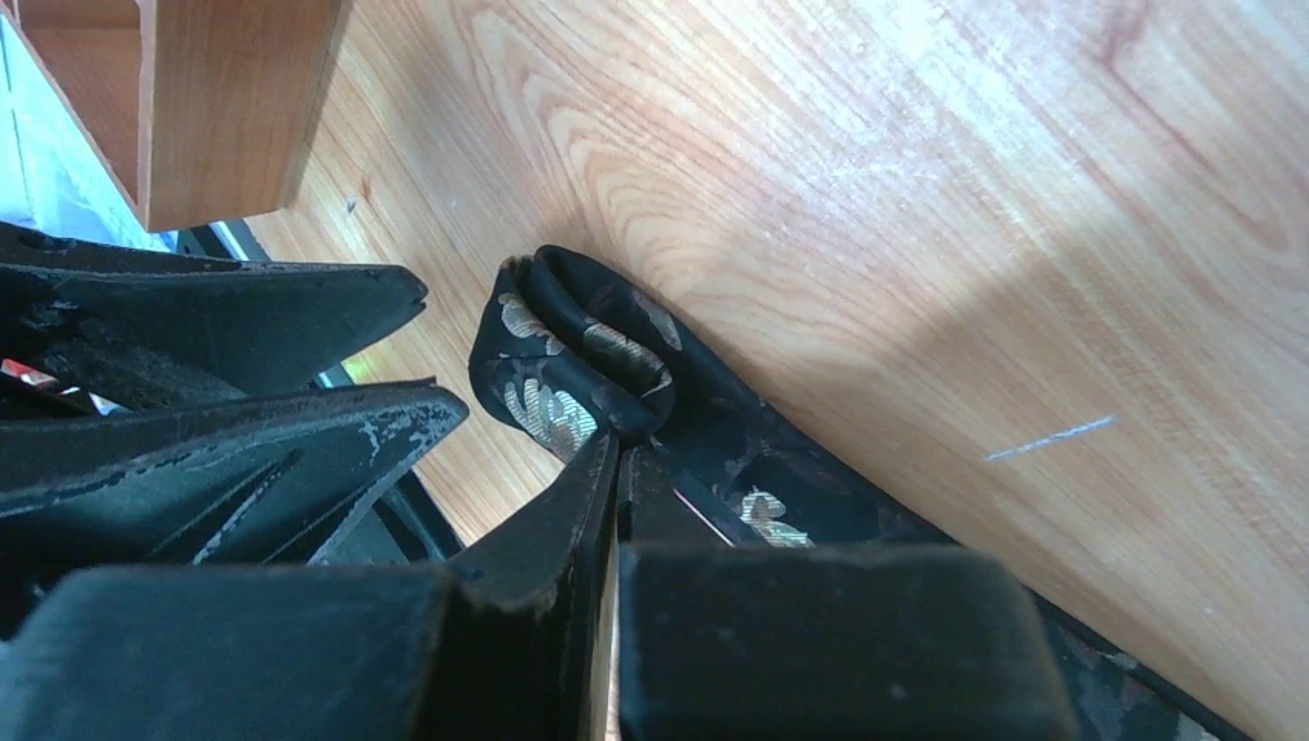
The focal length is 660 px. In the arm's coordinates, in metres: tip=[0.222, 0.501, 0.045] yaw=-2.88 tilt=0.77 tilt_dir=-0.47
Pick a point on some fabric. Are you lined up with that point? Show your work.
Fabric: pixel (588, 363)
Where the gripper would land if lowered straight down: (687, 403)
Gap right in the picture ≈ -0.009 m
Gap up in the picture ≈ 0.017 m
Picture right, in the arm's axes = (cos(yaw), sin(yaw)) = (cos(-2.88), sin(-2.88)) = (-0.966, -0.259)
Picture up, in the arm's axes = (-sin(yaw), cos(yaw)) = (0.259, -0.966)
Move = gap right × picture right + gap up × picture up = -0.009 × (-0.966, -0.259) + 0.017 × (0.259, -0.966) = (0.013, -0.014) m
Target = tip + move = (0.222, 0.501) + (0.013, -0.014) = (0.235, 0.487) m
Length of the move = √(0.013² + (-0.014)²) = 0.019 m
Lined up (within 0.02 m)? 0.019 < 0.02, so yes
